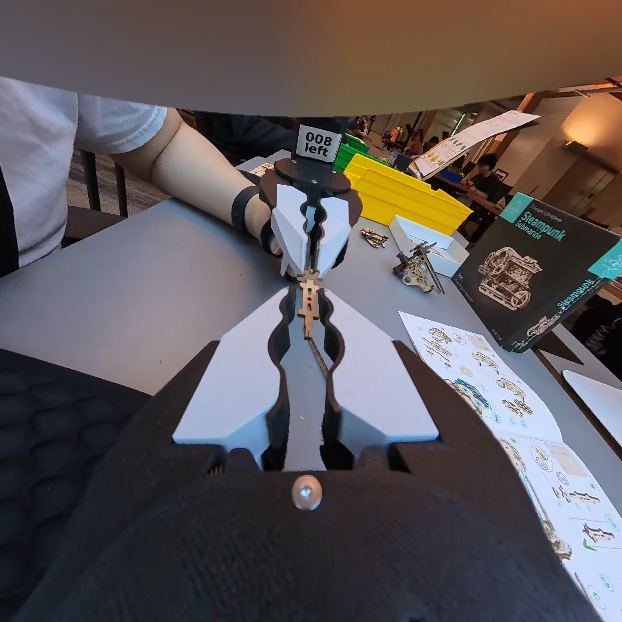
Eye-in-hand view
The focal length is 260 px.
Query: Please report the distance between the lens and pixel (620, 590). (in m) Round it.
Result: 0.17 metres.
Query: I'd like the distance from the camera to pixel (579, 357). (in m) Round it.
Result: Maybe 0.44 metres.
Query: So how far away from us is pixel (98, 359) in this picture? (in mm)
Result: It's about 167 millimetres away.
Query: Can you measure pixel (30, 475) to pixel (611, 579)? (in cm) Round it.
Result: About 34 centimetres apart.
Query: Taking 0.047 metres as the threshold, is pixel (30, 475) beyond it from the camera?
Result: yes
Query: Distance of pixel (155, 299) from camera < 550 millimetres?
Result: yes
